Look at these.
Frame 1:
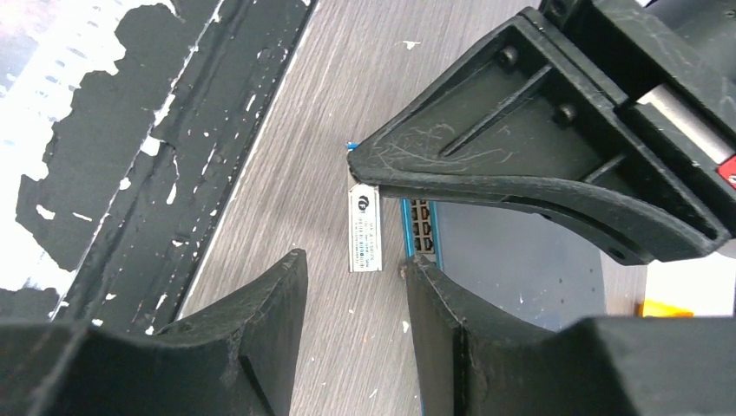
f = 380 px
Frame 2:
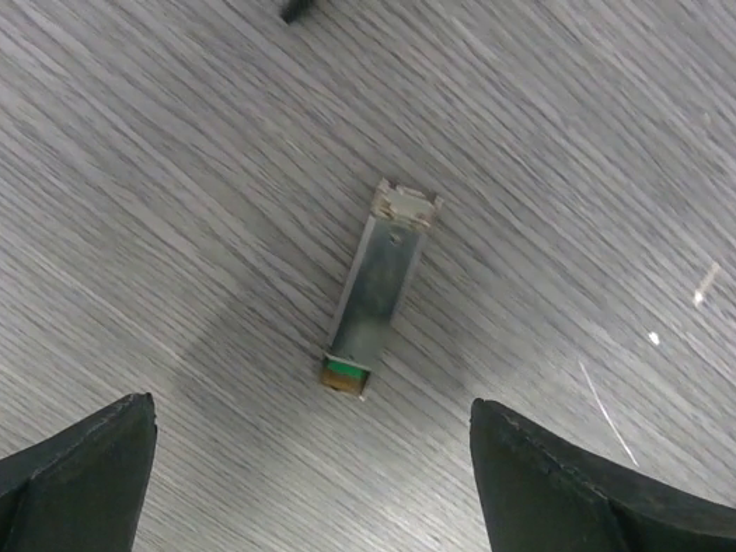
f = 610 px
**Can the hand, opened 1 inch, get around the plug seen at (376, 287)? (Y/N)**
Y

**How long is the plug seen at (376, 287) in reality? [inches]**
about 2.1 inches

